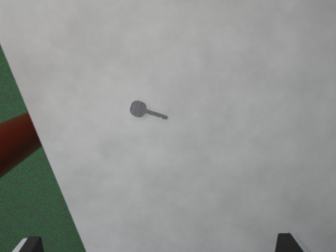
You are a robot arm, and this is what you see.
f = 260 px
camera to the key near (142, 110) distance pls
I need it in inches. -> 14
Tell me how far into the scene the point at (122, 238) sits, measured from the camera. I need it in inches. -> 16
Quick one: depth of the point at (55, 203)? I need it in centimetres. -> 130
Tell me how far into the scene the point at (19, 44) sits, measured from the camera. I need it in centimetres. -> 33
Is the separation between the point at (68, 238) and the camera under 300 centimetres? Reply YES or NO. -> YES
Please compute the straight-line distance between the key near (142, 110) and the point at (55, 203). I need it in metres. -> 1.17
